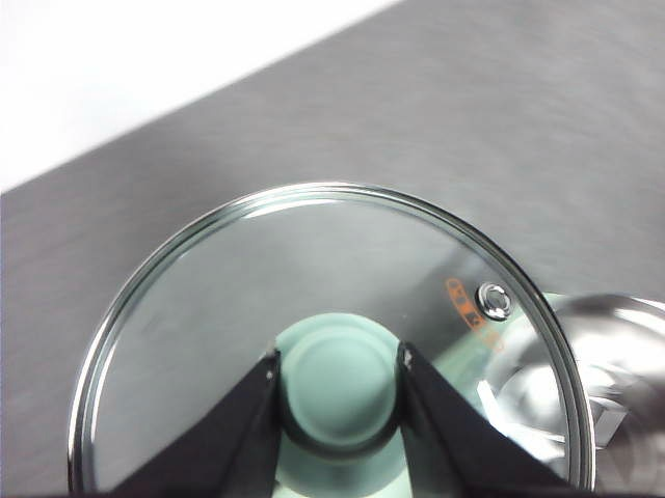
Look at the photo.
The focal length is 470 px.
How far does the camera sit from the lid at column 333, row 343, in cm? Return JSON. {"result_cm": 11.0}
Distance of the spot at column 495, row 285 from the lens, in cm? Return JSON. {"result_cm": 17.3}
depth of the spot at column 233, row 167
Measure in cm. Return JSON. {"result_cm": 48.1}
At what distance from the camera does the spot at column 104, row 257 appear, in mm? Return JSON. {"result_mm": 429}
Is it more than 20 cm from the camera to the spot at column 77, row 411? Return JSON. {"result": false}
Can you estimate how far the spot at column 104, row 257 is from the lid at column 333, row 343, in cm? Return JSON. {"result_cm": 38.4}
